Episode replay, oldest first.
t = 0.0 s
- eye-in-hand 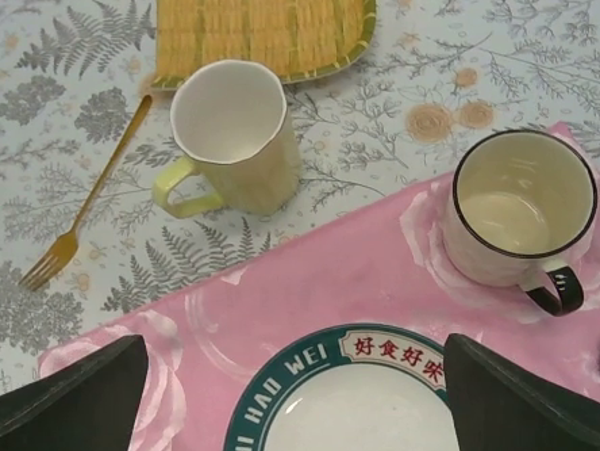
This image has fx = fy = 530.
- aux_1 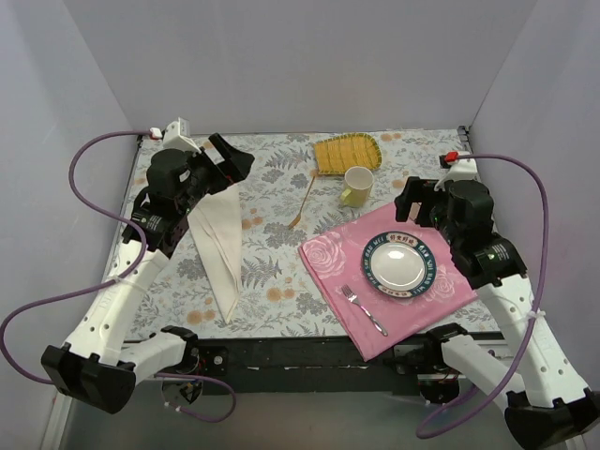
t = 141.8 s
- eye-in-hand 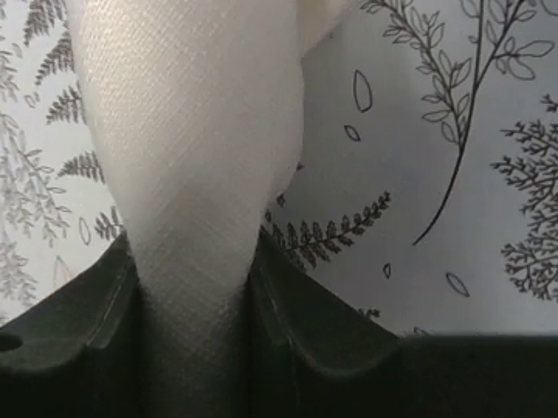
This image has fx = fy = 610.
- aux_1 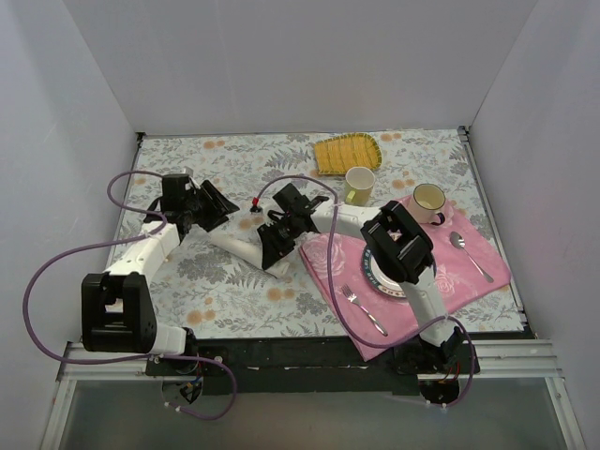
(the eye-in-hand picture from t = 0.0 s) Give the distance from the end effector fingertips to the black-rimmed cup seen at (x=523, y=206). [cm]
About 32.0 centimeters.
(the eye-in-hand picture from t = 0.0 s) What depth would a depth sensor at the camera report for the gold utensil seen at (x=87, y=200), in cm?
About 48.2 centimeters.
